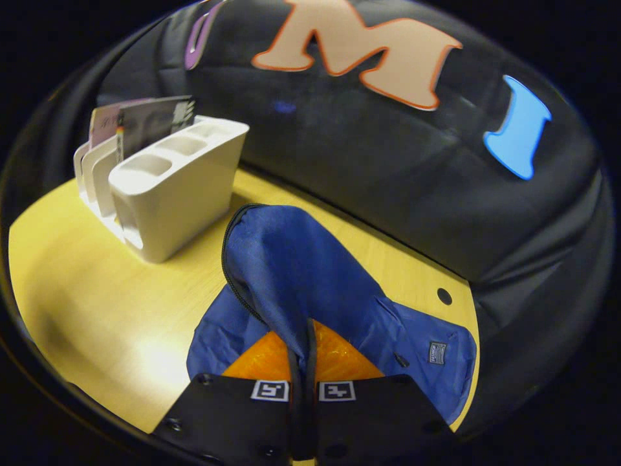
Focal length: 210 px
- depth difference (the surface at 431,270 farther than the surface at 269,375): 16 in
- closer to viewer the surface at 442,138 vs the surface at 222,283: The surface at 222,283
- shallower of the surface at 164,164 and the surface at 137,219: The surface at 137,219
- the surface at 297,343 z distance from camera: 4 in
